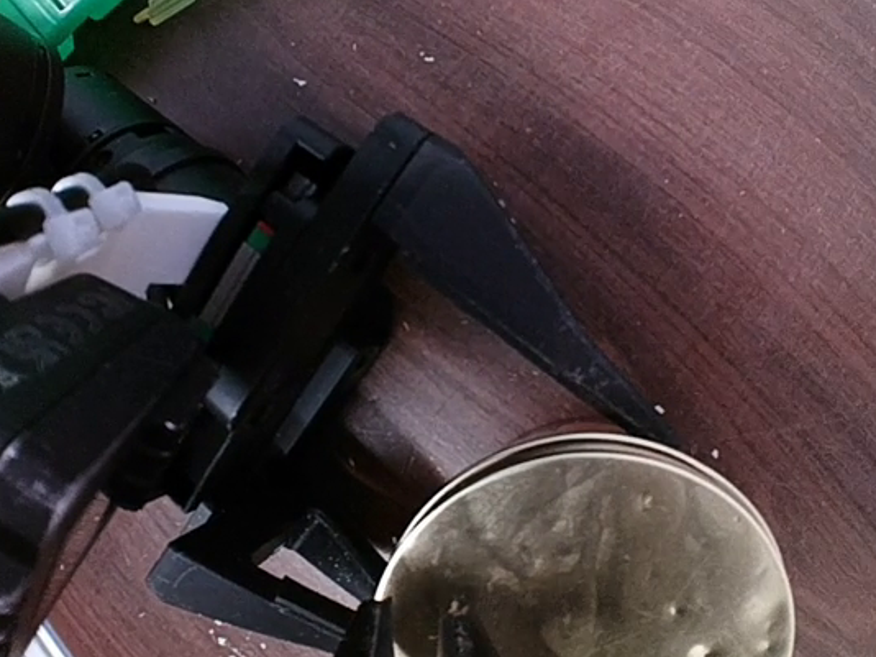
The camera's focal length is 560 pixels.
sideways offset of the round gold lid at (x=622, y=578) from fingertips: right by 0.036 meters
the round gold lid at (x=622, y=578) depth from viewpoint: 0.084 meters
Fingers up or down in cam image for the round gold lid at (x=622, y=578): up
